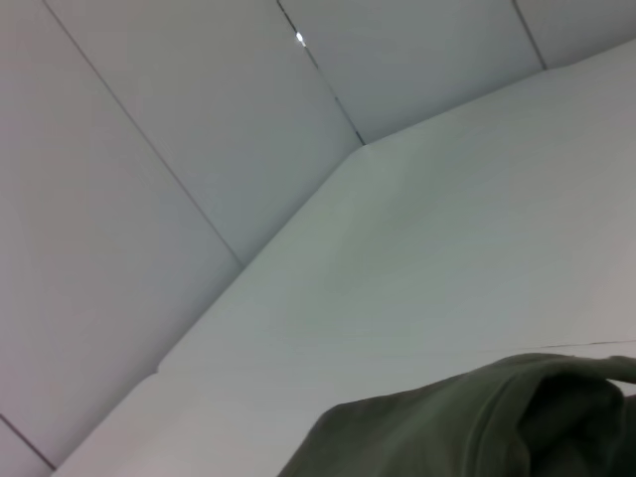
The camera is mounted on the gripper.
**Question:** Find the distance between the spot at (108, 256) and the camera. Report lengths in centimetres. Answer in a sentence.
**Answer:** The spot at (108, 256) sits 83.2 centimetres from the camera.

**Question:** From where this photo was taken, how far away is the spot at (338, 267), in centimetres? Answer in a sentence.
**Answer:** The spot at (338, 267) sits 72.7 centimetres from the camera.

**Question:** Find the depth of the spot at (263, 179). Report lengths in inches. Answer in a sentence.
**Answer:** The z-distance from the camera to the spot at (263, 179) is 40.9 inches.

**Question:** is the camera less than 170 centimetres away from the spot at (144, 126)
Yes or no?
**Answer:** Yes.

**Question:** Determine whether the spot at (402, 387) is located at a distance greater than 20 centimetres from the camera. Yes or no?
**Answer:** Yes.

